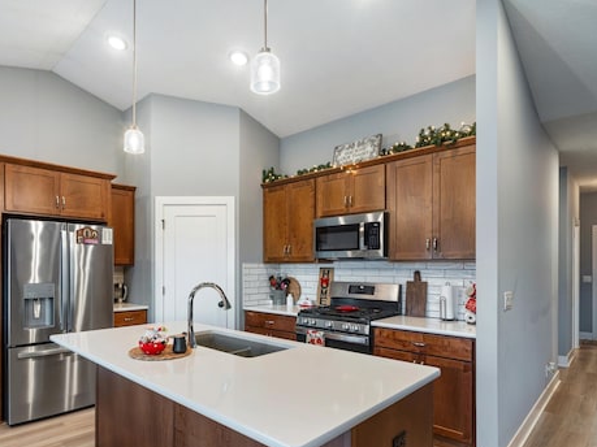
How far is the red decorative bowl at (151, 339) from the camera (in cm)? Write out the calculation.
Opposite edges: (153, 326), (153, 355)
Real size ~ 14.1 cm
Apparent size = 355 - 326 = 29 px
Focal length ~ 390 px
Distance = focal length * real size / apparent size = 390 * 14.1 / 29 = 189.6 cm
